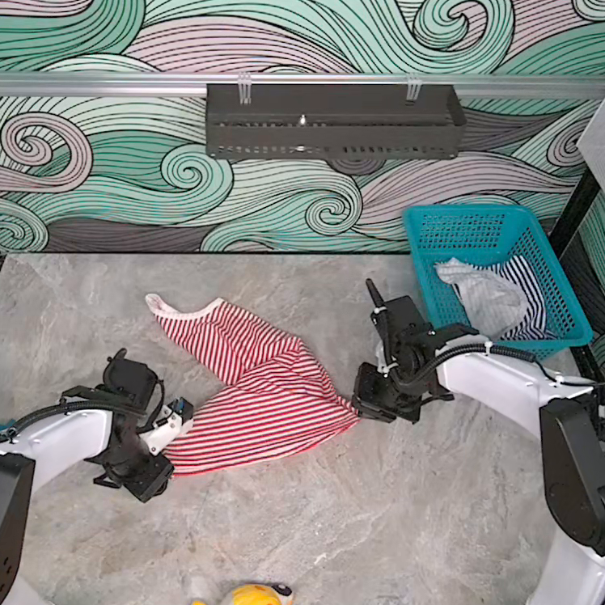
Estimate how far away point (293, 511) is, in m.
0.892
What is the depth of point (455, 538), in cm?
86.6
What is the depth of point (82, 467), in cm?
93.5
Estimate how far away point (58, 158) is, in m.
1.099
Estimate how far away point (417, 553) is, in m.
0.851
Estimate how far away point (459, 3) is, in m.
0.888
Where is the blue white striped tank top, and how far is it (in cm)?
(534, 327), 104.6 cm
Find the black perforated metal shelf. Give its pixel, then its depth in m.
(412, 119), 0.970 m
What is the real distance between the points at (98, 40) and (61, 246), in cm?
47.8
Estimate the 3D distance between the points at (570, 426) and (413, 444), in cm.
47.7
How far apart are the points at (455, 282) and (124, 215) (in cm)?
68.5
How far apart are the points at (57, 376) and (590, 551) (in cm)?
83.4
